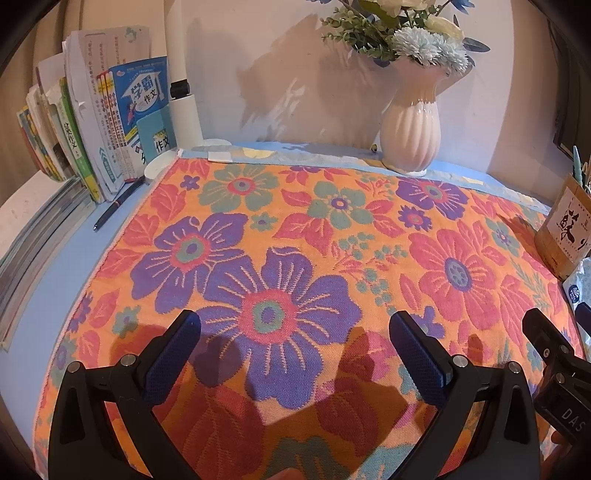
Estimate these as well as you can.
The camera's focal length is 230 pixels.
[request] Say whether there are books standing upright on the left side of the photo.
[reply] Yes, several books and booklets are standing upright on the left.
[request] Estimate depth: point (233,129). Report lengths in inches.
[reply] 15.2
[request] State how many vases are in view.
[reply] There is one vase in view.
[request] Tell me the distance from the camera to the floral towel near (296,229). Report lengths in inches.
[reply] 7.9
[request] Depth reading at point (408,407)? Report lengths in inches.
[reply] 3.7
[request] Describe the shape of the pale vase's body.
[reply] The vase has a rounded, bulging body with vertical ridges.
